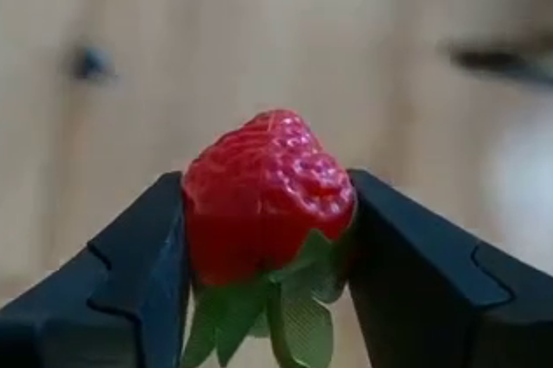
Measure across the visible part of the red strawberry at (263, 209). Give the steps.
True size ≈ 2.3 cm
Edge pixels: (225, 136), (289, 260)
Apparent size = √((289 − 225)² + (260 − 136)²) = 140 px
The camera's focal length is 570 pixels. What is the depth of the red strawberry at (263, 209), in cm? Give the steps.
Distance = focal length × true size / apparent size = 570 × 2.3 / 140 = 9.4 cm
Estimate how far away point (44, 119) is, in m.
0.23
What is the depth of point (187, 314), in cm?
9.2
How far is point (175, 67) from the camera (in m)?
0.25
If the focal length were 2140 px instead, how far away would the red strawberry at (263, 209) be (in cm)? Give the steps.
Distance = focal length × true size / apparent size = 2140 × 2.3 / 140 = 35.2 cm
